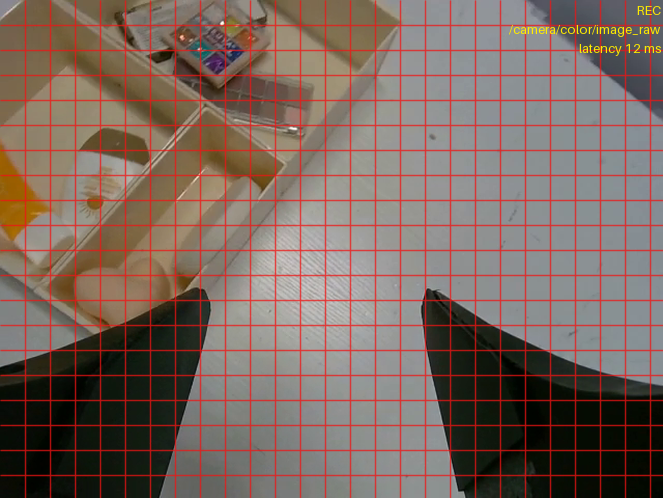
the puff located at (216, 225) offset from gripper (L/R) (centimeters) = left 6.8
